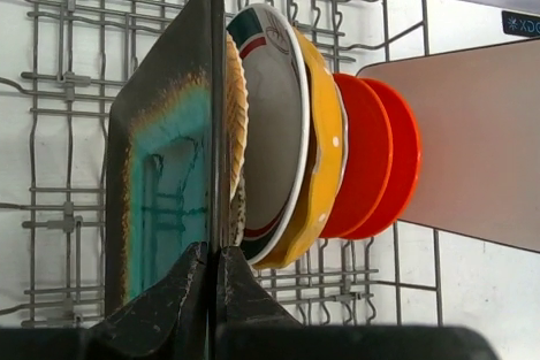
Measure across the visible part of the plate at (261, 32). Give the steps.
True size ≈ 16.3 cm
Opposite edges: (264, 5), (279, 239)
Size in pixels = √((279 − 264)² + (239 − 5)²) = 234 px
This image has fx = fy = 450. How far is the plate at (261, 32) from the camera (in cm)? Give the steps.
Distance = focal length × true size / size in pixels = 450 × 16.3 / 234 = 31.3 cm
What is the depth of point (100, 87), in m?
0.415
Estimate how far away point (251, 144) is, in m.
0.349
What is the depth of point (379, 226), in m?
0.389
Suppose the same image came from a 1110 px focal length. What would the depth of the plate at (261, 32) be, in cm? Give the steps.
Distance = focal length × true size / size in pixels = 1110 × 16.3 / 234 = 77.3 cm
